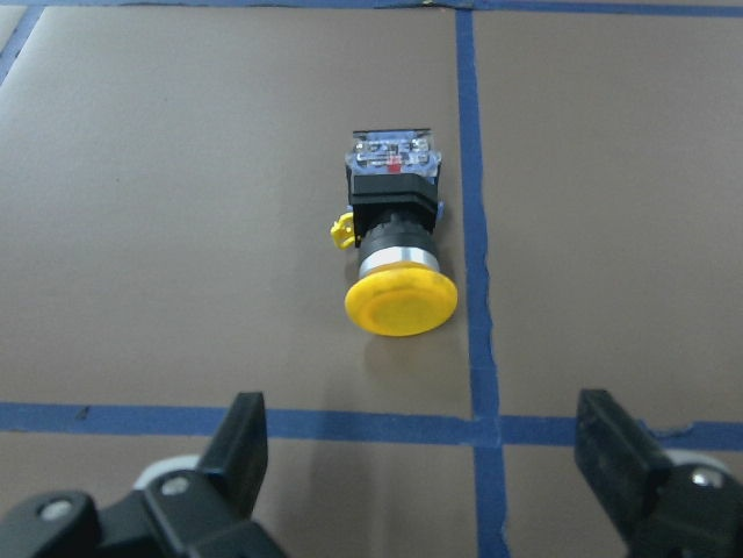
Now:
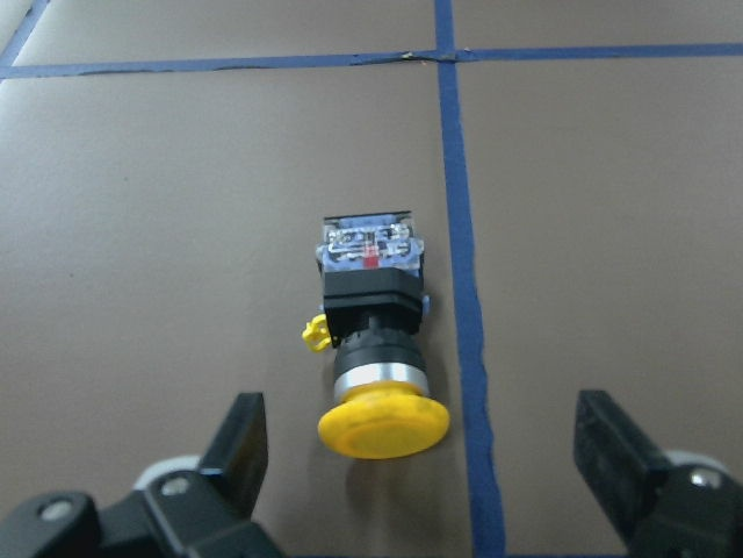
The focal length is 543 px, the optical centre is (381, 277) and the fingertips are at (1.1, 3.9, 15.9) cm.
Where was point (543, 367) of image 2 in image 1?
[539, 272]
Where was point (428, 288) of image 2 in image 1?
[442, 199]
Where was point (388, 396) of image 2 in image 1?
[408, 269]
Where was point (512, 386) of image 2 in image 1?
[511, 285]
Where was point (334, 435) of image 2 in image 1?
[359, 305]
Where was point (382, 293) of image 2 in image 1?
[404, 193]
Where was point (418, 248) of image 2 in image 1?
[436, 159]
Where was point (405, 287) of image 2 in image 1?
[424, 190]
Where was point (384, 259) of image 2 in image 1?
[406, 167]
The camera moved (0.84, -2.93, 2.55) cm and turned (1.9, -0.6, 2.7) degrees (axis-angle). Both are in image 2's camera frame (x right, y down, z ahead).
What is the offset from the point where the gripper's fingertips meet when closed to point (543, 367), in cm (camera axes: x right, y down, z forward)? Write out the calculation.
Match in image 1: (539, 272)
Lens distortion: small
Corrected for the turn = (539, 272) rotated by (-1.9, 0.6, -2.7) degrees = (545, 282)
Disparity in y = 282 - 367 = -85 px
Pixels from centre = 282 - 277 = 5 px
Depth = (focal length * move down - pixels from centre * move ahead) / disparity = (543 * (-2.93) - 5 * 2.55) / (-85) = (-1590.99 - 12.75) / (-85) = -1603.74 / (-85) = 18.9 cm
Right of the camera = (x - centre x) * depth / focal length = (543 - 381) * 18.9 / 543 = 5.6 cm
Down from the camera = (y - centre y) * depth / focal length = (367 - 277) * 18.9 / 543 = 3.1 cm
Offset = (right, down, depth) - fingertips = (5.6, 3.1, 18.9) - (1.1, 3.9, 15.9) = (4.5, -0.8, 3.0) cm
Would the fingertips close on that exact spot? no
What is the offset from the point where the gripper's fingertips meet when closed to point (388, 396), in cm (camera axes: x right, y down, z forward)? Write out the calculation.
Match in image 1: (408, 269)
Lens distortion: small
Corrected for the turn = (408, 269) rotated by (-1.9, 0.6, -2.7) degrees = (414, 286)
Disparity in y = 286 - 396 = -110 px
Pixels from centre = 286 - 277 = 9 px
Depth = (focal length * move down - pixels from centre * move ahead) / disparity = (543 * (-2.93) - 9 * 2.55) / (-110) = (-1590.99 - 22.95) / (-110) = -1613.94 / (-110) = 14.7 cm
Right of the camera = (x - centre x) * depth / focal length = (388 - 381) * 14.7 / 543 = 0.2 cm
Down from the camera = (y - centre y) * depth / focal length = (396 - 277) * 14.7 / 543 = 3.2 cm
Offset = (right, down, depth) - fingertips = (0.2, 3.2, 14.7) - (1.1, 3.9, 15.9) = (-0.9, -0.7, -1.2) cm
Would the fingertips close on that exact spot? yes
